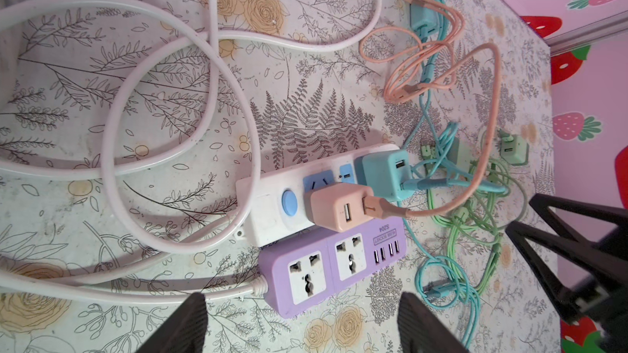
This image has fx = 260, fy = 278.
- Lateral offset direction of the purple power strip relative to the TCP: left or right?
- Looks like right.
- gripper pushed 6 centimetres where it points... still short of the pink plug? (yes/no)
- yes
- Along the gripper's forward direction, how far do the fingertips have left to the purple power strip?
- I'd say 10.8 centimetres.
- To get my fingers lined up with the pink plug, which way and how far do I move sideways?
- Best guess: 2.5 centimetres right.
